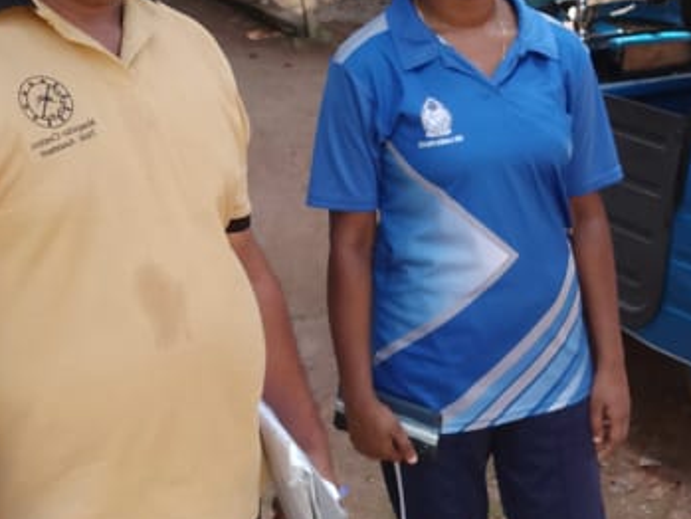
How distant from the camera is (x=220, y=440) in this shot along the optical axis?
2087mm

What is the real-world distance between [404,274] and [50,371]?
2.98ft

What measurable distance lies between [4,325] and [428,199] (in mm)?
933

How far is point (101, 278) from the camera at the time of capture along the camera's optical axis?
6.20 feet

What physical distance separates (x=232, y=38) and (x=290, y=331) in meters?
7.41

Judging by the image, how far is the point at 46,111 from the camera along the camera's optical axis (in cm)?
184

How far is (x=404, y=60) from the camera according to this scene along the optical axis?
256 cm

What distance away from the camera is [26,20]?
1.89 meters

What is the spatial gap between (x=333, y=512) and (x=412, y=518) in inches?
22.0

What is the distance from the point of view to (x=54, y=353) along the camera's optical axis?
1888 mm

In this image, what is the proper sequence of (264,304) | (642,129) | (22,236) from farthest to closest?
(642,129)
(264,304)
(22,236)

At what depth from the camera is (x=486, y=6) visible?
2.65 metres

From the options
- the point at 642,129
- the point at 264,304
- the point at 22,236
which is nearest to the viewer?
the point at 22,236

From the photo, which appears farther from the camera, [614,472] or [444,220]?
[614,472]

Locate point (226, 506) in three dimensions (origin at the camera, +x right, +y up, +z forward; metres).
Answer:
(-0.16, -0.34, 2.12)

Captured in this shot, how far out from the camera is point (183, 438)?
2.02 metres

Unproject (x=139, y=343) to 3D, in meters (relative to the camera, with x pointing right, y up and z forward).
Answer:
(-0.26, -0.11, 1.94)

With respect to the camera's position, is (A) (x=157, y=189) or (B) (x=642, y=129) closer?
(A) (x=157, y=189)

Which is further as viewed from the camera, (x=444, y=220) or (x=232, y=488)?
(x=444, y=220)

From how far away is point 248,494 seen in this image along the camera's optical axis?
2.18 metres

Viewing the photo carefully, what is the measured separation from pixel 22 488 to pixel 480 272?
963 mm

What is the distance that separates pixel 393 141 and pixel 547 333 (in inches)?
18.2

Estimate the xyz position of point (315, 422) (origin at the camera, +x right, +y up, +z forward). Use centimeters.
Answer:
(-4, -27, 243)
